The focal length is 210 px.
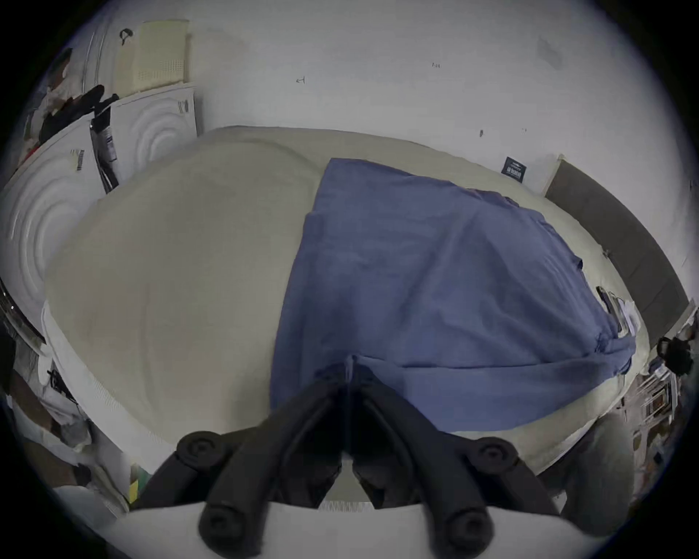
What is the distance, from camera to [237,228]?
0.225 meters

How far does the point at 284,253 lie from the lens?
0.208m

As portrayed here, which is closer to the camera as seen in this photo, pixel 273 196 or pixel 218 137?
pixel 273 196

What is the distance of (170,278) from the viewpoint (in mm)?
171

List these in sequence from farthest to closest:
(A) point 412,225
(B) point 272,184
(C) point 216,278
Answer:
1. (B) point 272,184
2. (A) point 412,225
3. (C) point 216,278

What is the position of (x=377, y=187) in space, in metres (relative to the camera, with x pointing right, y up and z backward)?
(0.045, 0.149, -0.311)

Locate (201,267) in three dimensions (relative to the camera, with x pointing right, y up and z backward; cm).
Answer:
(-15.9, 1.4, -18.5)

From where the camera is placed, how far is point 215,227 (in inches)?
8.81

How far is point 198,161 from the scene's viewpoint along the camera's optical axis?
39.8cm

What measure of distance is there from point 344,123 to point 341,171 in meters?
0.787

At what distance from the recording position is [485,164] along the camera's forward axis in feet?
2.958

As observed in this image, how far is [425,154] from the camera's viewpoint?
68.0 centimetres

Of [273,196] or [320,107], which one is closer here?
[273,196]

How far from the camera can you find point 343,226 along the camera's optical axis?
246mm

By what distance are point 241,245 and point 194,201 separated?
0.556ft

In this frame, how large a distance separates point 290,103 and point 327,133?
1.110 ft

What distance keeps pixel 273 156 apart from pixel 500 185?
2.589 ft

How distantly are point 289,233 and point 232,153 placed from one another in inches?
16.80

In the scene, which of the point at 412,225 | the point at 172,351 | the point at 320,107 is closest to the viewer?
the point at 172,351

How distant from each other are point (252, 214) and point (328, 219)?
10.2 cm

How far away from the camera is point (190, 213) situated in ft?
0.783

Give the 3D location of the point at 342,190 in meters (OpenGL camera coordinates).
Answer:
(-0.012, 0.139, -0.300)

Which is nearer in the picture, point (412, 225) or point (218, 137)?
point (412, 225)
